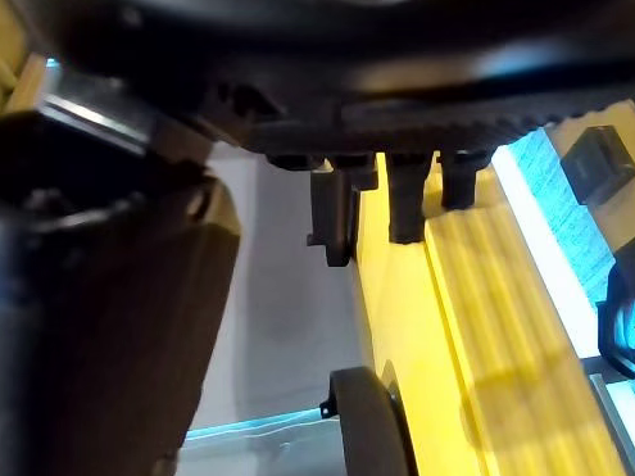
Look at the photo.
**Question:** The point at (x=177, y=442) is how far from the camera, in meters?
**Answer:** 0.090 meters

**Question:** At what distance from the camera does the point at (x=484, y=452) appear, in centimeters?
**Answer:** 11.2 centimeters

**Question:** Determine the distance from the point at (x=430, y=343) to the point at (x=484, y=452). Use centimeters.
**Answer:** 4.8 centimeters

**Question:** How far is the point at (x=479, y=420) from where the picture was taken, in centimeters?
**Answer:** 11.6 centimeters

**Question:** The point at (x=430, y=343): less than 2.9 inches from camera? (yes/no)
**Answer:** no

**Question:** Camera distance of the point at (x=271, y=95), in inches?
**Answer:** 2.3 inches

